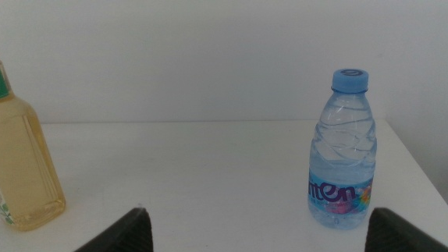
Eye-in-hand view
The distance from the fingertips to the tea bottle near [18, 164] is 34 centimeters.
